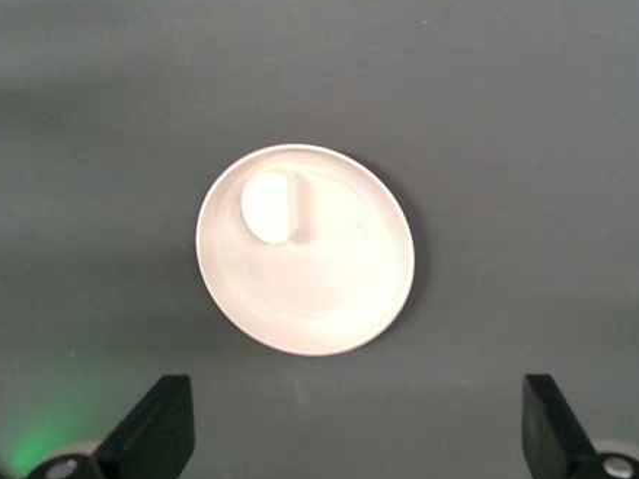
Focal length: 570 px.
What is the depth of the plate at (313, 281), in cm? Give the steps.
Actual size ≈ 19.5 cm
Edge pixels: (197, 249), (412, 249)
Apparent size = 412 - 197 = 215 px
Distance = focal length * actual size / apparent size = 570 * 19.5 / 215 = 51.7 cm
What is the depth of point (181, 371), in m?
0.572
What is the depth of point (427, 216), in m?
0.506
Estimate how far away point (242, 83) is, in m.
0.493
